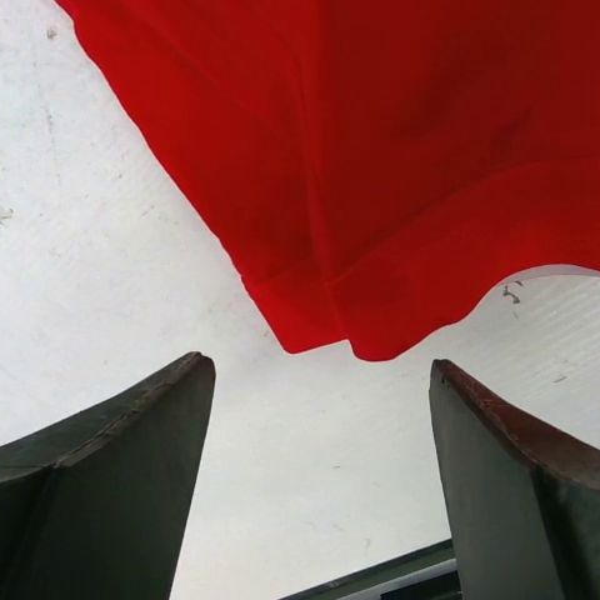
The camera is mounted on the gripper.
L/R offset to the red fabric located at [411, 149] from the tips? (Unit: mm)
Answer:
right 25
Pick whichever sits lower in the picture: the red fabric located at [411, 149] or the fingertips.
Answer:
The fingertips
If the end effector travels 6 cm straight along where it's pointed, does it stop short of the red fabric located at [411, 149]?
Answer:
No
